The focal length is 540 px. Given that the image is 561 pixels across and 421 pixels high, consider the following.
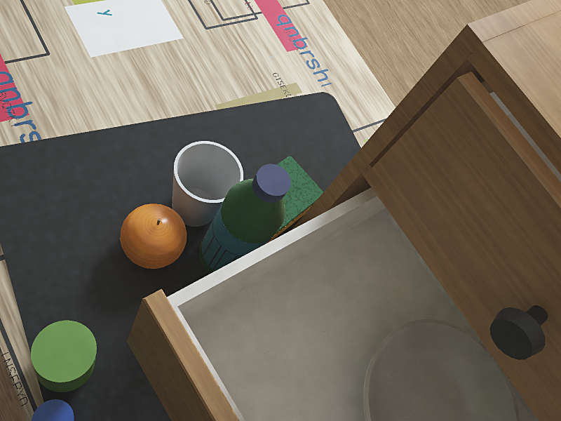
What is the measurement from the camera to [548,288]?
286mm

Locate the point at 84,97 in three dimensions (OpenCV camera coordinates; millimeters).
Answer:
(-226, -131, 625)

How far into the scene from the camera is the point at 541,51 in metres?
0.286

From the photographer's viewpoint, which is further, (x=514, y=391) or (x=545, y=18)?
(x=514, y=391)

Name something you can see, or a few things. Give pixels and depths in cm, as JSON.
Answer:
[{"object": "bottle", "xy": [246, 217], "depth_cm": 47.0}, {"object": "cup", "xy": [203, 180], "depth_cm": 60.2}, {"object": "cylinder", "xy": [64, 356], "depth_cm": 44.7}]

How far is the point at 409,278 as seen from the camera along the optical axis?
1.616 feet

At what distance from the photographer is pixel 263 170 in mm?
450

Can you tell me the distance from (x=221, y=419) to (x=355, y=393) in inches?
6.77

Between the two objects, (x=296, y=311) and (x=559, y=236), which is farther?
(x=296, y=311)

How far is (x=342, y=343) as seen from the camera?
1.454ft

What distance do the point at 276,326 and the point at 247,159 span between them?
27.7 centimetres

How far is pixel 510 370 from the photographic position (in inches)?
13.06

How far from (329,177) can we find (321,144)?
4.9 centimetres

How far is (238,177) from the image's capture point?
21.83 inches

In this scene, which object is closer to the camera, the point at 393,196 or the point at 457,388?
the point at 393,196

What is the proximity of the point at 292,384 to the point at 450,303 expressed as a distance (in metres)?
0.174

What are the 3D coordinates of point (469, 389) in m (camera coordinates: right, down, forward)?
(0.157, 0.148, 0.450)

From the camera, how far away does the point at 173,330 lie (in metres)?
0.298
